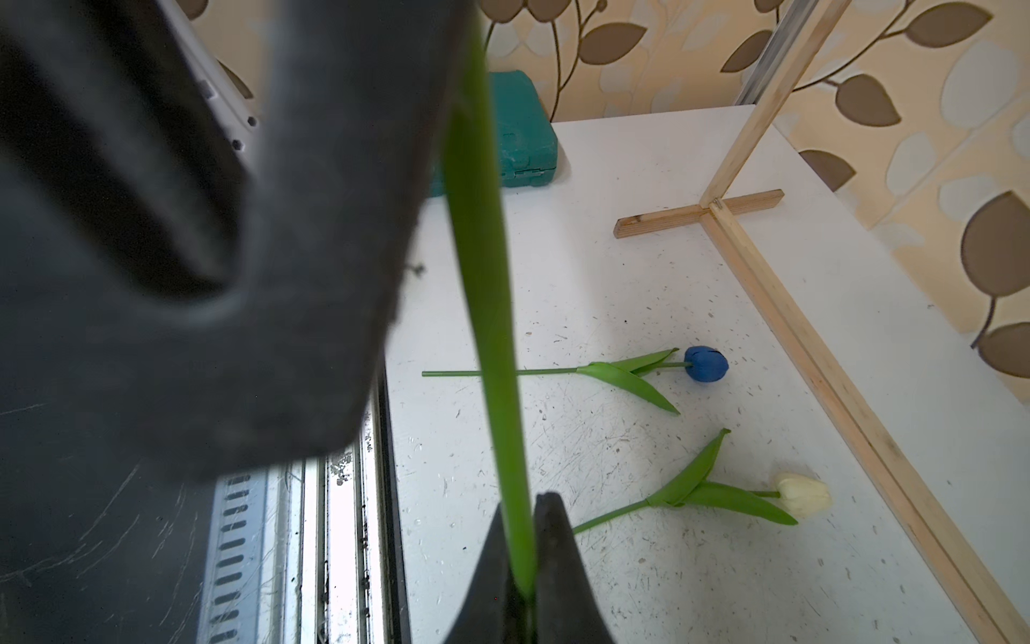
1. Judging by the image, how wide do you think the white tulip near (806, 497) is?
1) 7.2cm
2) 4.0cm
2) 4.0cm
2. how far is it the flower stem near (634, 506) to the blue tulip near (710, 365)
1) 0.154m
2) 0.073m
1) 0.154m
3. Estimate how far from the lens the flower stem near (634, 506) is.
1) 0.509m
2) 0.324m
2) 0.324m
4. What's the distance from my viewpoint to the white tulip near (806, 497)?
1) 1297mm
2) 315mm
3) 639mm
2) 315mm
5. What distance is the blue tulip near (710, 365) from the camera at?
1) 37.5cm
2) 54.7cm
1) 37.5cm
